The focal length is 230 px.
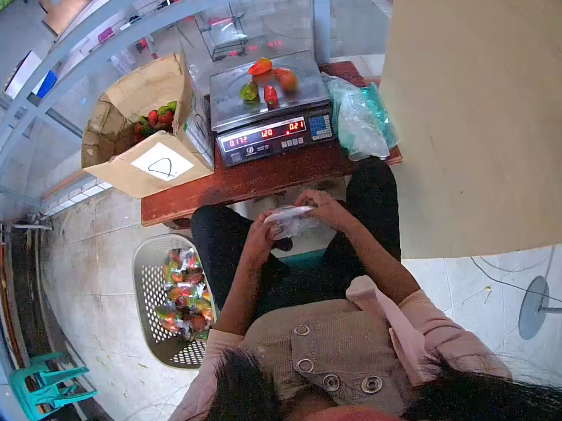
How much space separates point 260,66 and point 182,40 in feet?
11.28

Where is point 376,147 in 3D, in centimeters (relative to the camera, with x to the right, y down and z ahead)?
(27.2, -17.8, 60.5)

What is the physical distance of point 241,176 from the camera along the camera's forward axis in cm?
67.3

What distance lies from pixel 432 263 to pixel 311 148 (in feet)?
2.59

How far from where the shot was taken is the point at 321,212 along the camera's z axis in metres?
0.52

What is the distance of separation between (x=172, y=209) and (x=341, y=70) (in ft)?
2.46

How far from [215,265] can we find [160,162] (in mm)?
305

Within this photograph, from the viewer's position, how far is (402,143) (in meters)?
0.64

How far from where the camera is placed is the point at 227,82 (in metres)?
0.63

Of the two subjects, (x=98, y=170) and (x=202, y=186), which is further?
(x=202, y=186)

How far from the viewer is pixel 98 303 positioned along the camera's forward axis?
1.09 m

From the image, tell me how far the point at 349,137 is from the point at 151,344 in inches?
37.83

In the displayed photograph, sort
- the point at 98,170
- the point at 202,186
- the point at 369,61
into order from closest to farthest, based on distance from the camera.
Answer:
1. the point at 98,170
2. the point at 202,186
3. the point at 369,61

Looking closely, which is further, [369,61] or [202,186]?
[369,61]

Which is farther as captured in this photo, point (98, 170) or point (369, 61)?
point (369, 61)

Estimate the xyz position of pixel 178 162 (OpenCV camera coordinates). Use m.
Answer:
(-0.272, -0.124, 0.561)

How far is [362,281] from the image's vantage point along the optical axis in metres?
0.40

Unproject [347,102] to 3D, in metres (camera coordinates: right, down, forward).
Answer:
(0.191, -0.309, 0.596)

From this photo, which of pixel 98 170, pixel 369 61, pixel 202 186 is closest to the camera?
pixel 98 170

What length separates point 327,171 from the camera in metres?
0.64

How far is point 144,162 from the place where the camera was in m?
0.49

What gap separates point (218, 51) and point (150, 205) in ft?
12.04

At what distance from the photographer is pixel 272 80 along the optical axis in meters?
0.59
